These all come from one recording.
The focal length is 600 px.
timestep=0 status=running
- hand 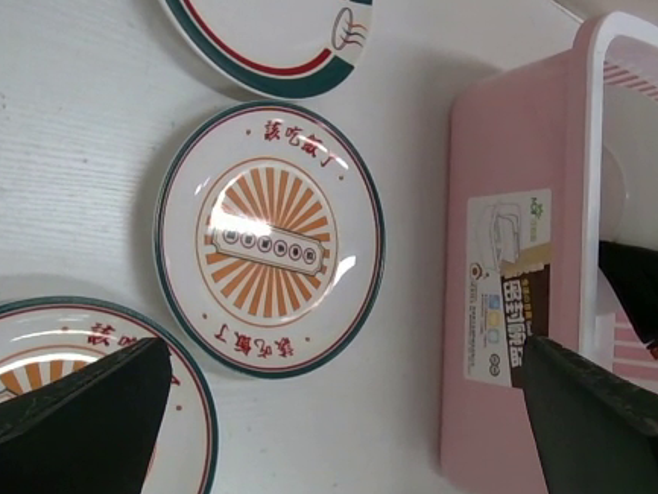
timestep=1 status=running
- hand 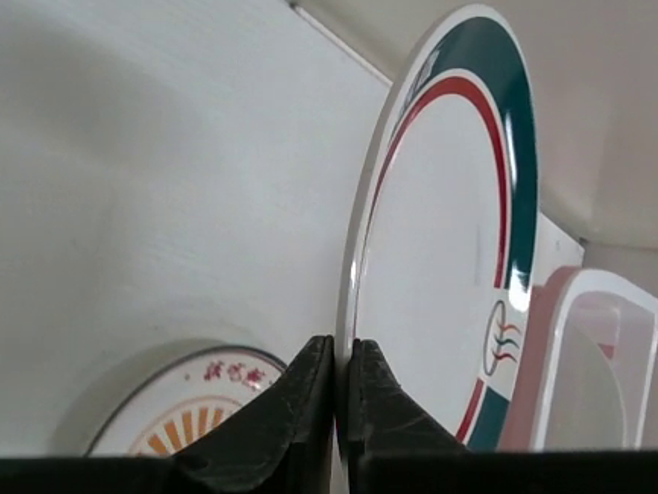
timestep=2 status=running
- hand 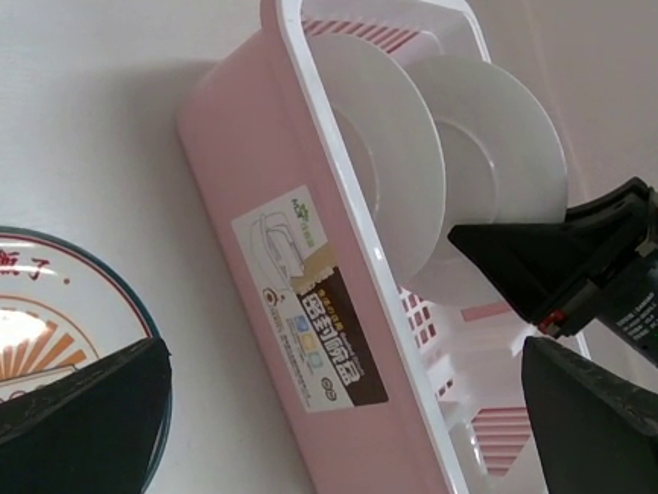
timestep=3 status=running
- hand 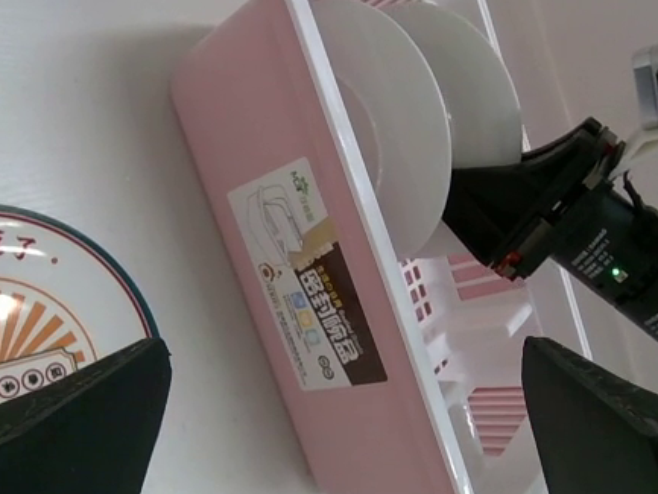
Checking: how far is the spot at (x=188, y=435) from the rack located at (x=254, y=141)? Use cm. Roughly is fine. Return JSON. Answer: {"value_cm": 19}
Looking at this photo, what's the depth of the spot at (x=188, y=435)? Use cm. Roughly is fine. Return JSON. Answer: {"value_cm": 38}
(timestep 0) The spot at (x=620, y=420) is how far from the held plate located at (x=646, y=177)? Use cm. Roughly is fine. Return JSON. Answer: {"value_cm": 37}
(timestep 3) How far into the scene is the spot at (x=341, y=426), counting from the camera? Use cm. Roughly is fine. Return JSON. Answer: {"value_cm": 41}
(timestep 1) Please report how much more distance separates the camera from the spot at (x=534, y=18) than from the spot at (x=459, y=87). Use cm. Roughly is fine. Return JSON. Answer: {"value_cm": 15}
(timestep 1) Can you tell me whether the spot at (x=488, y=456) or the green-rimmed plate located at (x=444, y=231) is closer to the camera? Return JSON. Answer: {"value": "spot at (x=488, y=456)"}
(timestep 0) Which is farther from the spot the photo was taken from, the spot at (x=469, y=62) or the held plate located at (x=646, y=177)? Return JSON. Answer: {"value": "spot at (x=469, y=62)"}
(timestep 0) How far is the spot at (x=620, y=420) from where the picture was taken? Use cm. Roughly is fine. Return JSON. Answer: {"value_cm": 9}
